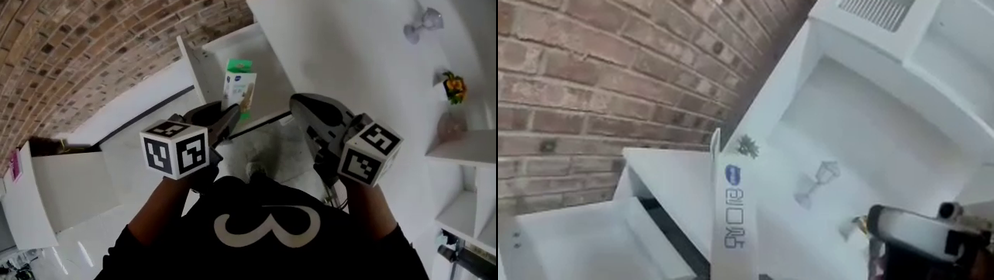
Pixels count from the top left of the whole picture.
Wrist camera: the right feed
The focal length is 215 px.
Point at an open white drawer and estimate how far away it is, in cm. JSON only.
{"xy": [574, 244], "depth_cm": 37.9}
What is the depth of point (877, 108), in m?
0.685
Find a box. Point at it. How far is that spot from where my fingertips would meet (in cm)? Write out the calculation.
Where the fingertips would meet: at (742, 271), depth: about 11.0 cm
Box: at (732, 236), depth: about 10.4 cm
Forward = object depth - fingertip depth = 10.4 - 11.0 = -0.6 cm
Right of the fingertips: about -0.6 cm
Down from the fingertips: about -2.2 cm
Straight-line distance = sqrt(forward^2 + right^2 + down^2) = sqrt((-0.6)^2 + (-0.6)^2 + (-2.2)^2) = 2.4 cm
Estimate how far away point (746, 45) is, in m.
0.643
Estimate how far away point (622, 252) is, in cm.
43.6
